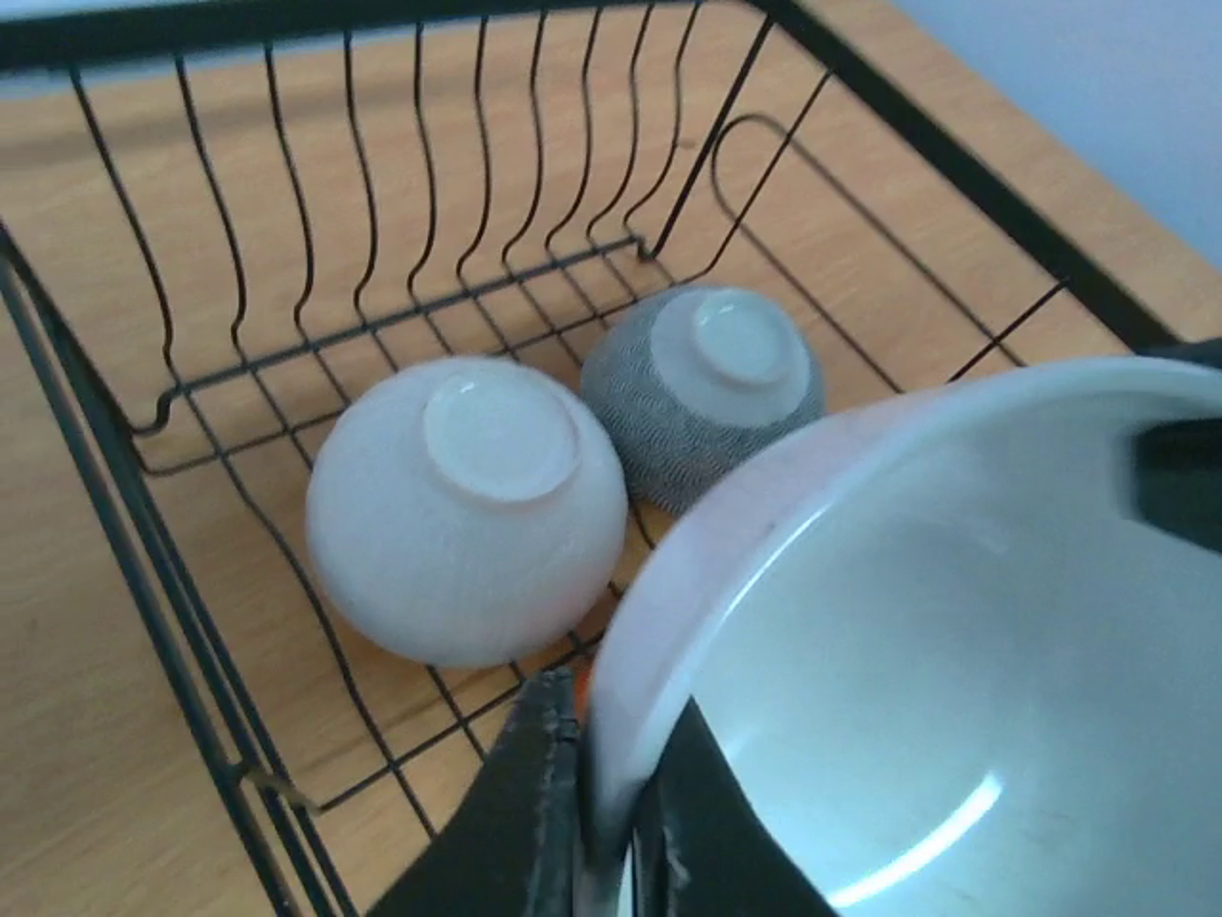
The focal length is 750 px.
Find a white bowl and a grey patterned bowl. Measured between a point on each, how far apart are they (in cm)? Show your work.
White bowl: at (468, 501), depth ≈ 23.0 cm
Grey patterned bowl: at (707, 373), depth ≈ 30.0 cm
Gap across the image ≈ 9.5 cm
Depth gap = 30.0 − 23.0 = 7.0 cm
Distance = √(gap across the image² + depth gap²) = √(9.5² + 7.0²) = 11.8 cm
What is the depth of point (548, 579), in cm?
24.3
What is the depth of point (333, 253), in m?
0.380
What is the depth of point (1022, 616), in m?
0.133
